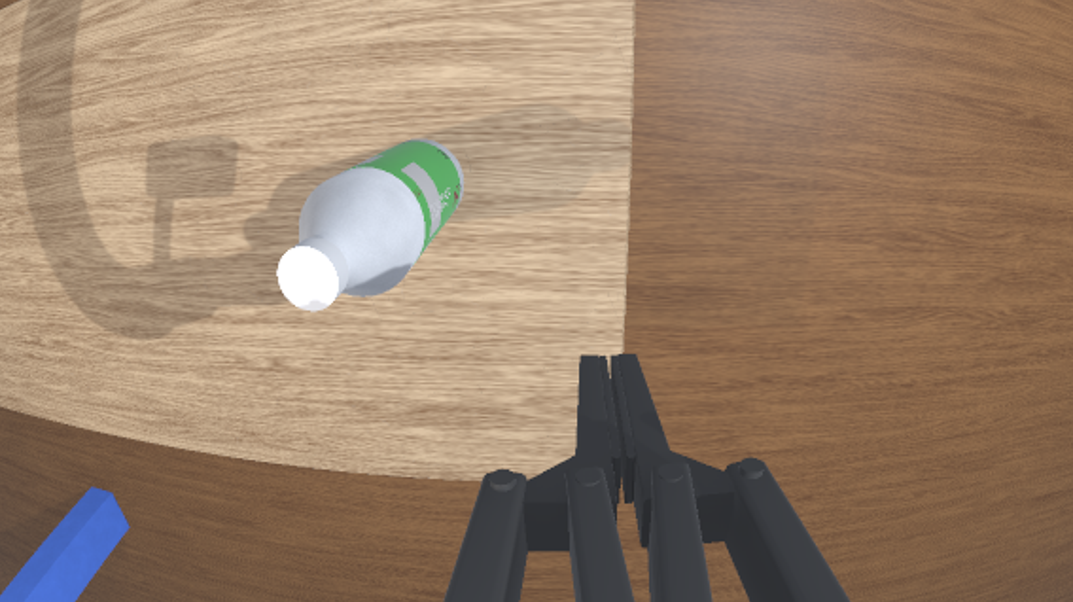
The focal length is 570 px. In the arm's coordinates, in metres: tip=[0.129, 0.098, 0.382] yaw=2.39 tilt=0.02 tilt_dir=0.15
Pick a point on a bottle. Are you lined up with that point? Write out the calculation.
Bottle: at (371, 224)
Where the gripper would land: (583, 173)
Gap right in the image: about -0.104 m
Gap up in the image: about 0.009 m (measured parallel to the ground, though from here the point appears below the landing spot)
Image right, in the arm's axes = (cos(yaw), sin(yaw)) = (cos(2.39), sin(2.39)) = (-0.731, 0.683)
Image up, in the arm's axes = (-sin(yaw), cos(yaw)) = (-0.683, -0.731)
Move = gap right * image right + gap up * image up = -0.104 * (-0.731, 0.683) + 0.009 * (-0.683, -0.731) = (0.070, -0.078) m
Goal = tip + move = (0.129, 0.098) + (0.070, -0.078) = (0.199, 0.020) m
Distance to move = sqrt(0.070^2 + (-0.078)^2) = 0.105 m
Lined up (within 0.02 m)? 0.105 >= 0.02, so no
